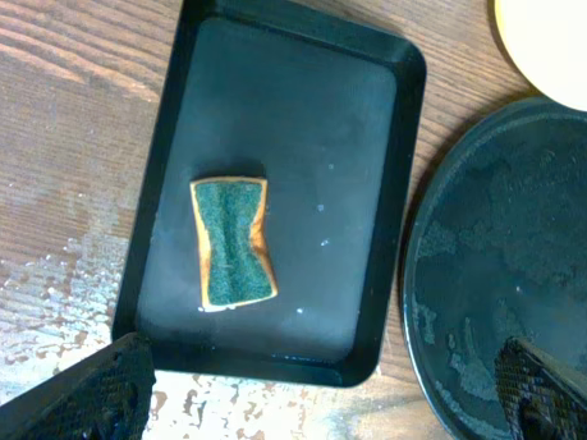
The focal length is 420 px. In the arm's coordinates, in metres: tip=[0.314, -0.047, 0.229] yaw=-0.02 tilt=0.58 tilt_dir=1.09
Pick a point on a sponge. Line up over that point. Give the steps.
Sponge: at (238, 284)
Spot straight below the gripper: (241, 274)
Offset right in the image: about -0.001 m
Offset up in the image: about -0.007 m
Image right, in the arm's axes = (cos(yaw), sin(yaw)) = (cos(-0.02), sin(-0.02)) = (1.000, -0.020)
Image up, in the arm's axes = (-sin(yaw), cos(yaw)) = (0.020, 1.000)
Move = offset right * image right + offset up * image up = -0.001 * (1.000, -0.020) + (-0.007) * (0.020, 1.000) = (-0.001, -0.007) m
New position = tip + move = (0.314, -0.047) + (-0.001, -0.007) = (0.313, -0.054) m
Distance to move = sqrt((-0.001)^2 + (-0.007)^2) = 0.007 m
Already lined up (within 0.02 m)? 0.007 < 0.02, so yes
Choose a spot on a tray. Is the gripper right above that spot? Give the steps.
Tray: at (294, 87)
Spot straight below the gripper: (241, 274)
Offset right in the image: about 0.043 m
Offset up in the image: about 0.147 m
Image right, in the arm's axes = (cos(yaw), sin(yaw)) = (cos(-0.02), sin(-0.02)) = (1.000, -0.020)
Image up, in the arm's axes = (-sin(yaw), cos(yaw)) = (0.020, 1.000)
Move = offset right * image right + offset up * image up = 0.043 * (1.000, -0.020) + 0.147 * (0.020, 1.000) = (0.046, 0.146) m
New position = tip + move = (0.314, -0.047) + (0.046, 0.146) = (0.360, 0.099) m
Distance to move = sqrt(0.046^2 + 0.146^2) = 0.153 m
Lined up (within 0.02 m)? 0.153 >= 0.02, so no
